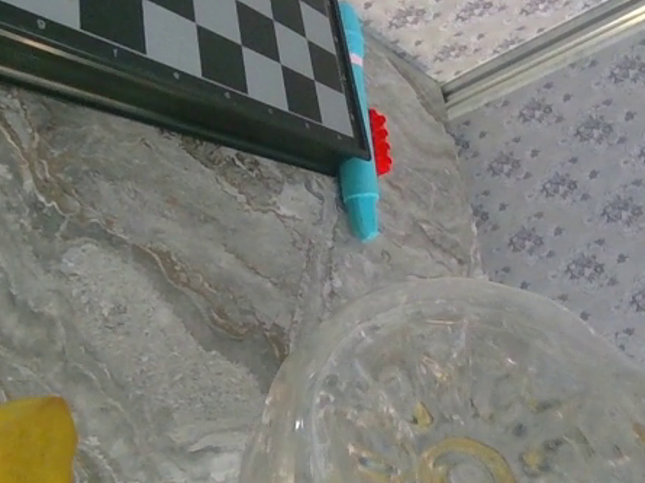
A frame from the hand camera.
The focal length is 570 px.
farther one between pixel column 283, row 84 and pixel column 481, row 158: Pixel column 481, row 158
Euclidean pixel column 481, row 158–pixel column 63, row 273: 667 mm
which farther pixel column 63, row 273 or pixel column 274, row 67: Pixel column 274, row 67
distance pixel column 283, row 84 to pixel column 77, row 45: 163 mm
depth to pixel column 87, row 251: 306 mm
